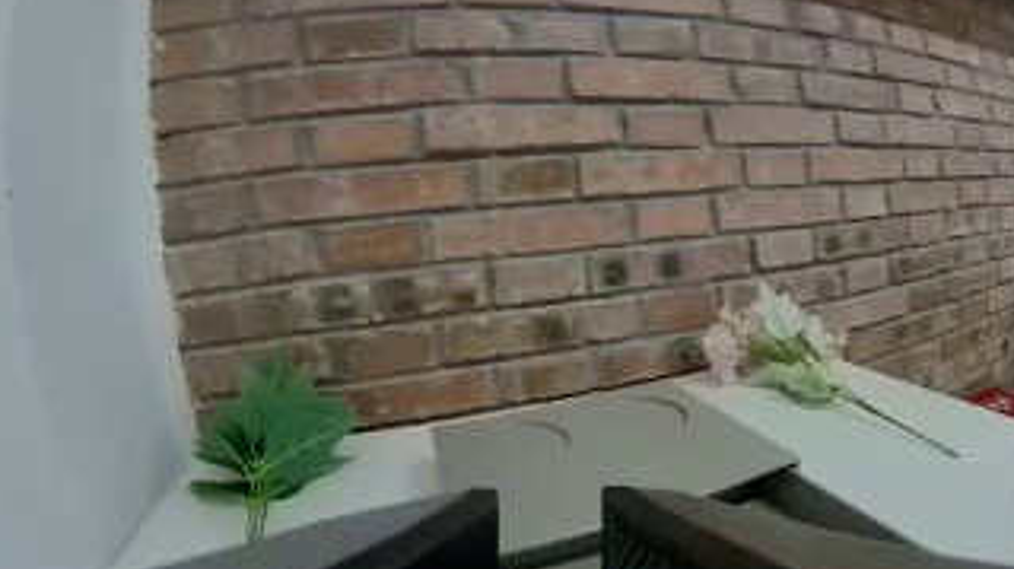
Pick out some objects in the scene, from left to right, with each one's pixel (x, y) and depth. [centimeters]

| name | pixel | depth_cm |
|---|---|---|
| green leaf plant | [278, 433] | 37.2 |
| white flower bouquet | [783, 348] | 51.6 |

